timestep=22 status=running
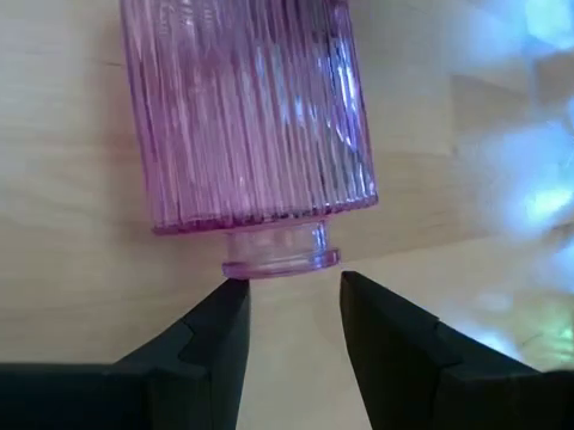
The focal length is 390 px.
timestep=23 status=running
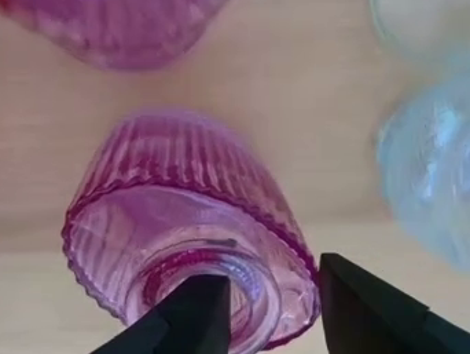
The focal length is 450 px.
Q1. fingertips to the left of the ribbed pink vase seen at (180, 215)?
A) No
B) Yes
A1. A

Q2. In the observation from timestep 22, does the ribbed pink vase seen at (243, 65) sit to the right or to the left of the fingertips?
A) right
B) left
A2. B

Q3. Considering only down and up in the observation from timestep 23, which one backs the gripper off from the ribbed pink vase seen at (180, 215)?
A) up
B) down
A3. B

